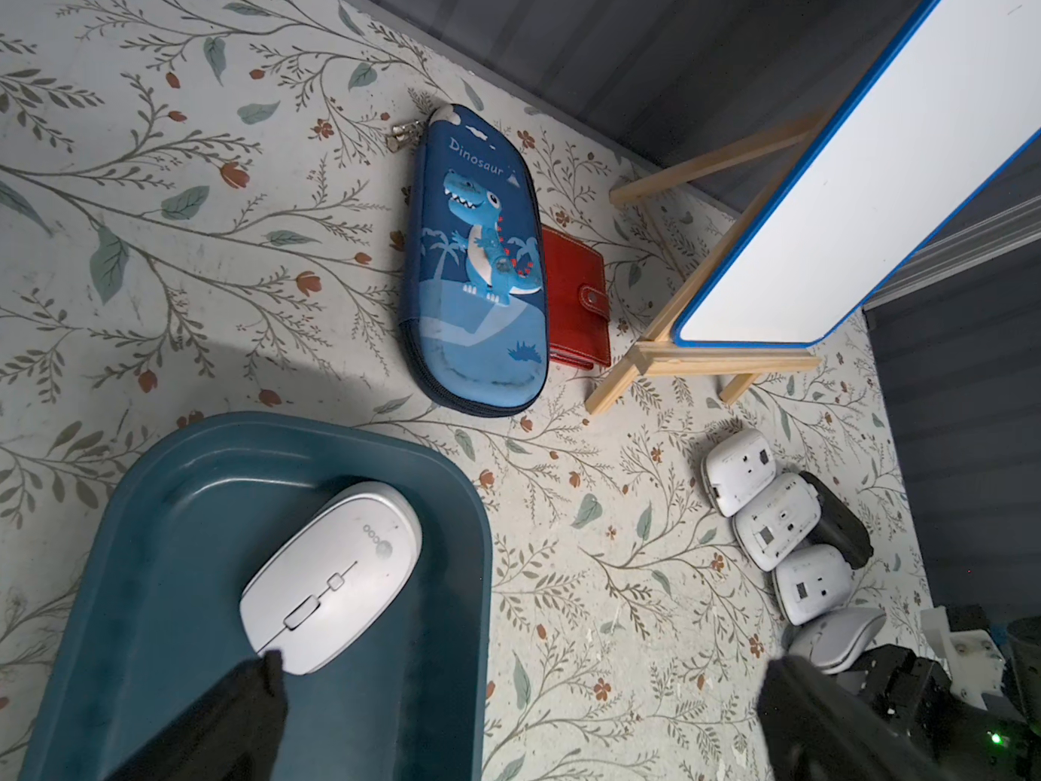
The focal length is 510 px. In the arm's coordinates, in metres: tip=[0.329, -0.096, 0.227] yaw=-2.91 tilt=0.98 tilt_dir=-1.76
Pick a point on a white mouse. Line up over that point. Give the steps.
White mouse: at (333, 579)
Going straight down, the gripper lands at: (316, 644)
Error right in the picture ≈ 0.002 m
Error up in the picture ≈ 0.027 m
Picture right, in the arm's axes = (cos(yaw), sin(yaw)) = (cos(-2.91), sin(-2.91)) = (-0.973, -0.230)
Picture up, in the arm's axes = (-sin(yaw), cos(yaw)) = (0.230, -0.973)
Move = error right · picture right + error up · picture up = 0.002 · (-0.973, -0.230) + 0.027 · (0.230, -0.973) = (0.004, -0.027) m
Target = tip + move = (0.329, -0.096) + (0.004, -0.027) = (0.333, -0.123) m
Distance to move = √(0.004² + (-0.027)²) = 0.027 m
Lined up before the move (within 0.02 m)? 0.027 ≥ 0.02, so no
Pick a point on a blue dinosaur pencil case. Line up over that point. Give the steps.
Blue dinosaur pencil case: at (473, 288)
Going straight down, the gripper lands at: (316, 644)
Error right in the picture ≈ 0.071 m
Error up in the picture ≈ 0.203 m
Picture right, in the arm's axes = (cos(yaw), sin(yaw)) = (cos(-2.91), sin(-2.91)) = (-0.973, -0.230)
Picture up, in the arm's axes = (-sin(yaw), cos(yaw)) = (0.230, -0.973)
Move = error right · picture right + error up · picture up = 0.071 · (-0.973, -0.230) + 0.203 · (0.230, -0.973) = (-0.022, -0.214) m
Target = tip + move = (0.329, -0.096) + (-0.022, -0.214) = (0.307, -0.310) m
Distance to move = √((-0.022)² + (-0.214)²) = 0.215 m
Lined up before the move (within 0.02 m)? 0.215 ≥ 0.02, so no
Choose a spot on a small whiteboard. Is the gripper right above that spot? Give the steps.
Small whiteboard: at (1030, 14)
Going straight down, the gripper lands at: (316, 644)
Error right in the picture ≈ 0.256 m
Error up in the picture ≈ 0.274 m
Picture right, in the arm's axes = (cos(yaw), sin(yaw)) = (cos(-2.91), sin(-2.91)) = (-0.973, -0.230)
Picture up, in the arm's axes = (-sin(yaw), cos(yaw)) = (0.230, -0.973)
Move = error right · picture right + error up · picture up = 0.256 · (-0.973, -0.230) + 0.274 · (0.230, -0.973) = (-0.186, -0.325) m
Target = tip + move = (0.329, -0.096) + (-0.186, -0.325) = (0.143, -0.421) m
Distance to move = √((-0.186)² + (-0.325)²) = 0.374 m
Lined up (within 0.02 m)? 0.374 ≥ 0.02, so no
